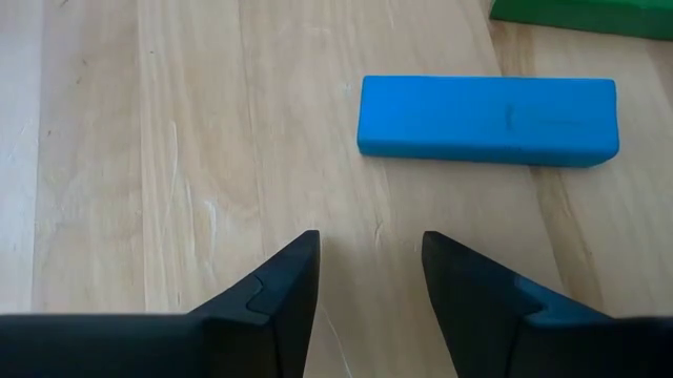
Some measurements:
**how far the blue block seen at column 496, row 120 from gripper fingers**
My estimate: 5.6 centimetres.

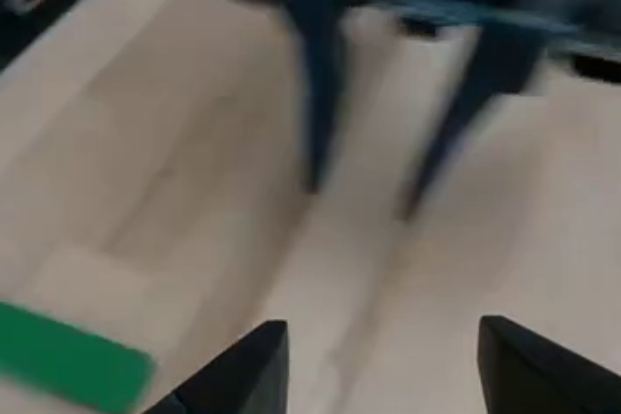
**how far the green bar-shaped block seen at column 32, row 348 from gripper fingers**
My estimate: 15.1 centimetres.

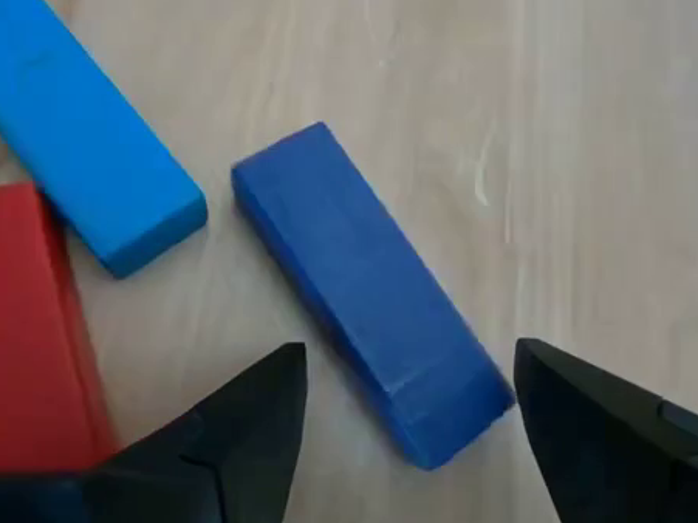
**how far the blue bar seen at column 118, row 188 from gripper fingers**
My estimate: 6.8 centimetres.

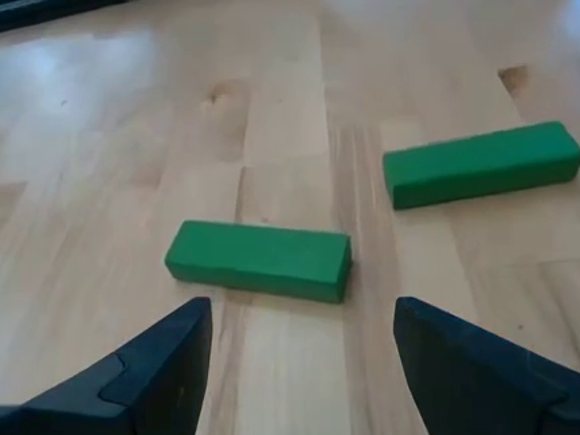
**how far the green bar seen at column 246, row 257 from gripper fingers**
My estimate: 6.9 centimetres.

